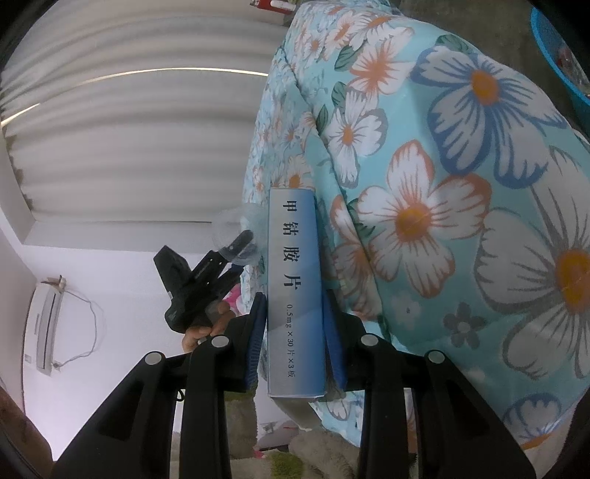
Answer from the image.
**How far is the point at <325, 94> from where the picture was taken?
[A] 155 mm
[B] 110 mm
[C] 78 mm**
A

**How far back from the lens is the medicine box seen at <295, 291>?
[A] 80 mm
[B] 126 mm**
B

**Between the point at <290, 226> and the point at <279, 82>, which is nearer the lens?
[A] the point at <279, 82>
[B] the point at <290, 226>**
B

